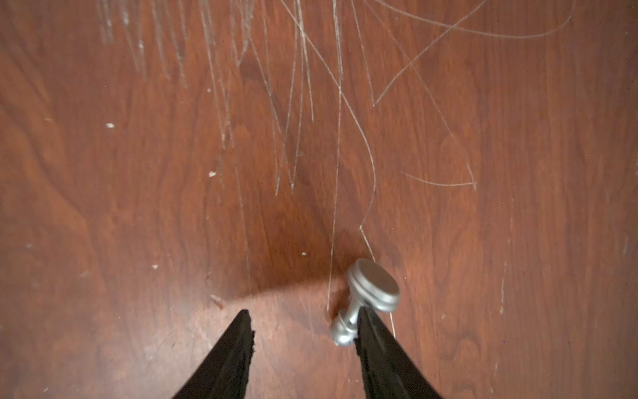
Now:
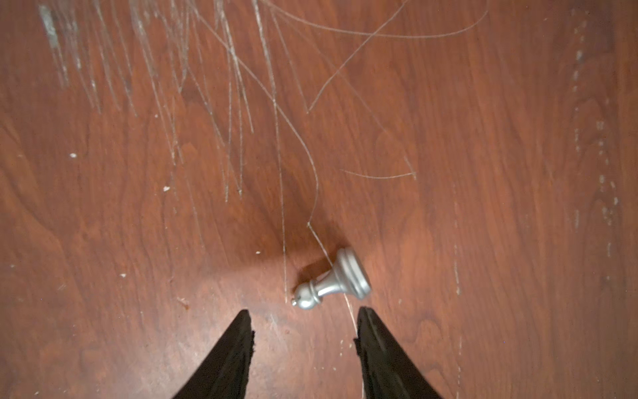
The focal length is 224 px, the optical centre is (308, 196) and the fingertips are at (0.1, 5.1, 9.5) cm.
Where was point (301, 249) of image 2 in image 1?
[350, 254]
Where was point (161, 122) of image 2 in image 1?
[214, 98]
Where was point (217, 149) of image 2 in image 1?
[272, 135]
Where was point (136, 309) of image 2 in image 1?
[166, 305]
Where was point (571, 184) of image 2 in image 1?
[625, 209]
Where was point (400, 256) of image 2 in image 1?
[450, 269]
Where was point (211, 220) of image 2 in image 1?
[258, 214]
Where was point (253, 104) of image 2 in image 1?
[316, 89]
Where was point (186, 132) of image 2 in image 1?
[240, 112]
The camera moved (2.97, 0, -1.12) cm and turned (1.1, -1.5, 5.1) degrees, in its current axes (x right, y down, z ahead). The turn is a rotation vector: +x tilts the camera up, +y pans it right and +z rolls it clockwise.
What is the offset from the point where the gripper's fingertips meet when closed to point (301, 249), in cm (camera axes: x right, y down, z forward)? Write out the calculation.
Match in image 1: (350, 254)
Lens distortion: small
Corrected for the turn = (350, 254) rotated by (-1.1, 1.5, -5.1) degrees = (362, 255)
Shift in x = 362 - 301 = 61 px
Pixels from centre = 362 - 308 = 54 px
Depth = (focal length · move right - pixels from centre · move ahead) / shift = (224 · 2.97 - 54 · (-1.12)) / 61 = (665.28 - (-60.48)) / 61 = 725.76 / 61 = 11.9 cm
Right of the camera ≈ -0.4 cm
Down from the camera ≈ 2.6 cm
Offset = (right, down, depth) - fingertips = (-0.4, 2.6, 11.9) - (0.1, 5.1, 9.5) = (-0.5, -2.5, 2.4) cm
Would closing now pinch that exact spot? no
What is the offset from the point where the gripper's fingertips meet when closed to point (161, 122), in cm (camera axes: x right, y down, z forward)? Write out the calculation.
Match in image 1: (214, 98)
Lens distortion: small
Corrected for the turn = (214, 98) rotated by (-1.1, 1.5, -5.1) degrees = (214, 112)
Shift in x = 214 - 161 = 53 px
Pixels from centre = 214 - 308 = -94 px
Depth = (focal length · move right - pixels from centre · move ahead) / shift = (224 · 2.97 - (-94) · (-1.12)) / 53 = (665.28 - 105.28) / 53 = 560 / 53 = 10.6 cm
Right of the camera ≈ -7.0 cm
Down from the camera ≈ -3.2 cm
Offset = (right, down, depth) - fingertips = (-7.0, -3.2, 10.6) - (0.1, 5.1, 9.5) = (-7.1, -8.3, 1.1) cm
Would closing now pinch that exact spot? no
